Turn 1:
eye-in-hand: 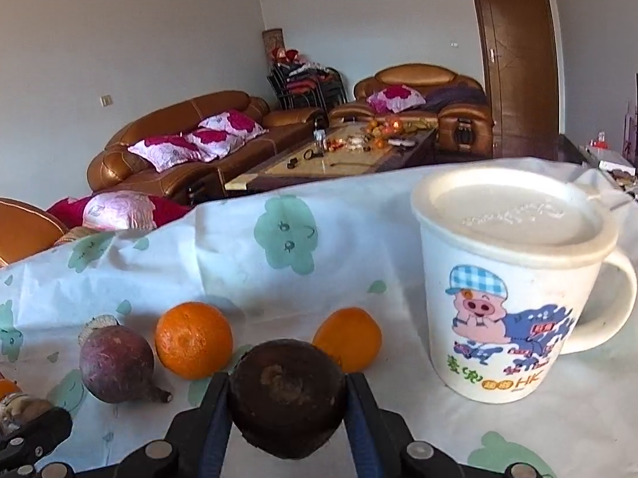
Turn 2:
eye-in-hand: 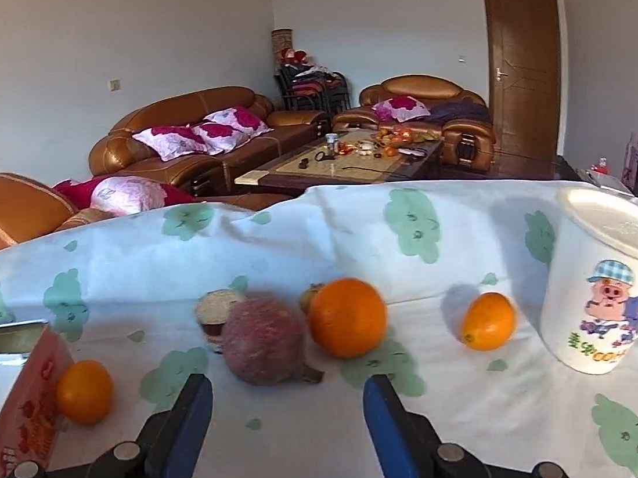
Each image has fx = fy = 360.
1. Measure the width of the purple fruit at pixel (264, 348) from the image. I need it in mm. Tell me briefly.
Somewhere near 44 mm.
